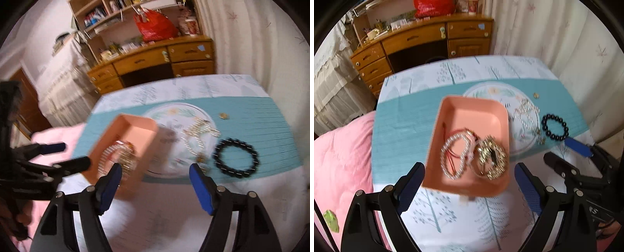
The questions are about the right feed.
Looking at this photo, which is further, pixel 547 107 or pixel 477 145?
pixel 547 107

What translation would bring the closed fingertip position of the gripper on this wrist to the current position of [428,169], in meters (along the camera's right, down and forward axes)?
(-0.063, 0.026, 0.045)

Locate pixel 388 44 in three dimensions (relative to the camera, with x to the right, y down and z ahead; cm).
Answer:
(-58.2, -63.6, 54.2)

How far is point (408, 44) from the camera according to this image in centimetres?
61.6

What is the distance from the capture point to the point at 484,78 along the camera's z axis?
0.319 meters

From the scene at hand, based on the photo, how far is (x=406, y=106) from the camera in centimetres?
27.3

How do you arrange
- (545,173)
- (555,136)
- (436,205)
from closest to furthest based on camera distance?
(436,205)
(545,173)
(555,136)

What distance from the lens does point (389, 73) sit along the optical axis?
767mm

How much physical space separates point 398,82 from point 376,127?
164mm

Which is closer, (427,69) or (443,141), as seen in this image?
(443,141)

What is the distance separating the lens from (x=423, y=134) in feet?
0.791

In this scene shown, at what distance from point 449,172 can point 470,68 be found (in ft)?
1.009

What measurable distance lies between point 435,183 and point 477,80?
27.9cm

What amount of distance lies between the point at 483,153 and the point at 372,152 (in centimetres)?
26.2

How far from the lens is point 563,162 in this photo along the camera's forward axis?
0.325 ft

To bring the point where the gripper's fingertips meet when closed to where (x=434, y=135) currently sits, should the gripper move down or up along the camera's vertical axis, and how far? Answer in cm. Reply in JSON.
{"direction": "up", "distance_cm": 2.7}

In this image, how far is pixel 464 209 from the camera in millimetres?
181

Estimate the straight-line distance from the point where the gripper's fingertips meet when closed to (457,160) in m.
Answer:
0.093

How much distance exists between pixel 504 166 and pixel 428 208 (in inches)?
6.17

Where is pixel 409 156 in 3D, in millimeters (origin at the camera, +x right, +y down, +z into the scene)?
(-121, 51, 220)

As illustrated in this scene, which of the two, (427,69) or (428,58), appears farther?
(428,58)

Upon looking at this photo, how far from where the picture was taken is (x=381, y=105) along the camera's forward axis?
0.905 feet

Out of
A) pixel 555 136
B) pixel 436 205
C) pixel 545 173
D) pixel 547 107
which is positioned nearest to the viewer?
pixel 436 205

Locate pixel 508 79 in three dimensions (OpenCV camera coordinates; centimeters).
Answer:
(12.3, -15.6, 32.1)

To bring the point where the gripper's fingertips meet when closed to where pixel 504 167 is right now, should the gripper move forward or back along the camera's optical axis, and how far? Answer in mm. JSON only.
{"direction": "forward", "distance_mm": 43}

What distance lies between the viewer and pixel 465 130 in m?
0.235

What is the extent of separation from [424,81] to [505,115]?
24.9 cm
